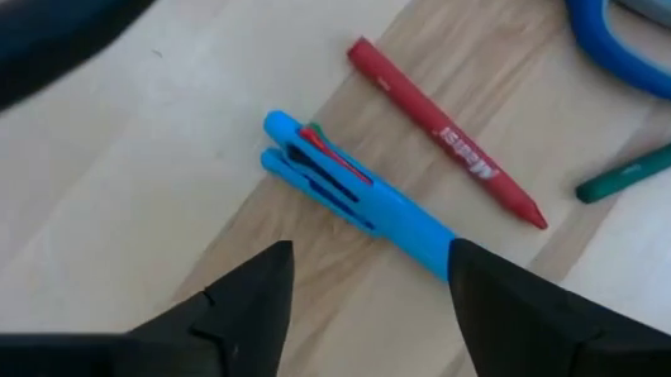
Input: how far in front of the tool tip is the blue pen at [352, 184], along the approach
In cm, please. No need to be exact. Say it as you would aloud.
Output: two centimetres
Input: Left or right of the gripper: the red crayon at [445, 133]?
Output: right
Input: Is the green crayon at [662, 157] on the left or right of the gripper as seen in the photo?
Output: right
